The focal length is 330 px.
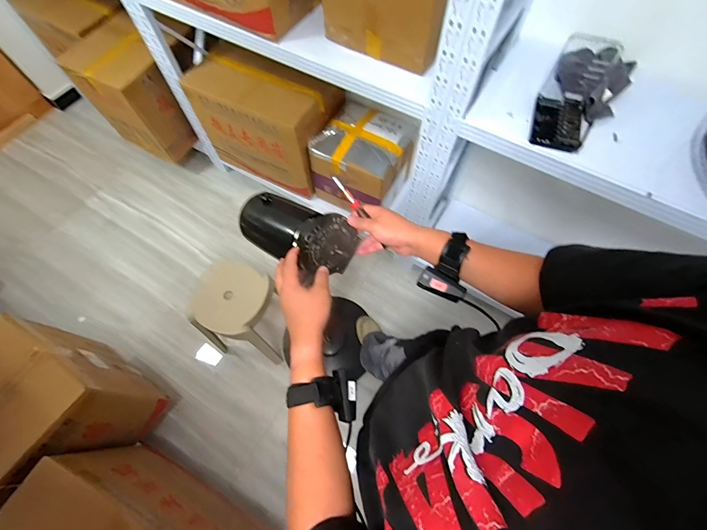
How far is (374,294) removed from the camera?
1594mm

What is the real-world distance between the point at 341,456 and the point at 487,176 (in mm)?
1333

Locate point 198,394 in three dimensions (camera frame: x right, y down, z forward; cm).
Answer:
(-66.5, 55.4, 142.0)

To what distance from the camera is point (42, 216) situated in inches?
70.62

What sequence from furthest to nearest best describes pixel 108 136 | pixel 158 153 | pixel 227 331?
1. pixel 108 136
2. pixel 158 153
3. pixel 227 331

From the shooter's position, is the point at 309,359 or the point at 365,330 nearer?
the point at 309,359

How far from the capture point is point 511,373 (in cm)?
28.0

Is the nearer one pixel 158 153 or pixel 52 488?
pixel 52 488

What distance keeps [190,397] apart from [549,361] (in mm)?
1512

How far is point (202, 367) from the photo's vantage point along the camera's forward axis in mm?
1465

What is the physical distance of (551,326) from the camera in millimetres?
335

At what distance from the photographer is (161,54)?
1.314m

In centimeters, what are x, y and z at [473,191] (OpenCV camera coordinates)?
(55.6, -33.9, 153.6)

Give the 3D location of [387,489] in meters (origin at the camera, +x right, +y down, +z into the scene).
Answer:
(0.030, 0.196, 0.291)

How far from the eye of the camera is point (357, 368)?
1.445 metres

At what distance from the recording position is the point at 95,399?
3.074 ft

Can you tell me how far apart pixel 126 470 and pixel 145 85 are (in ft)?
4.797

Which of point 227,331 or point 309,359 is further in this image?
point 227,331

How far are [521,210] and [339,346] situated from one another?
39.87 inches

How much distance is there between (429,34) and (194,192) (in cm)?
153.7

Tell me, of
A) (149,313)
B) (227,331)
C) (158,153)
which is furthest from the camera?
(158,153)

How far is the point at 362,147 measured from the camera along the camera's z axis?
1335 mm

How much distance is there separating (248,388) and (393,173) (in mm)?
1093
